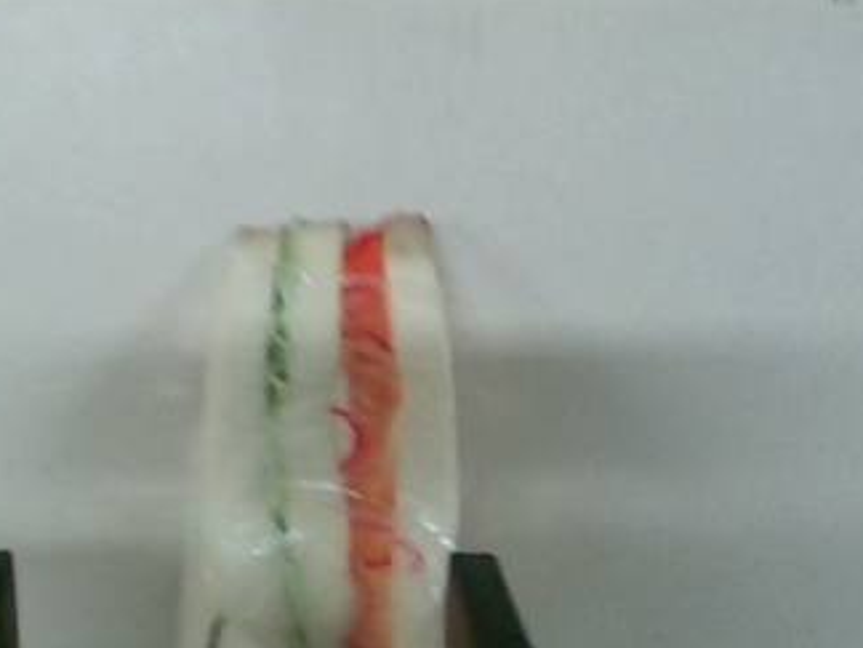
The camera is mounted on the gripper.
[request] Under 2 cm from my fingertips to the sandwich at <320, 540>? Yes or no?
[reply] no
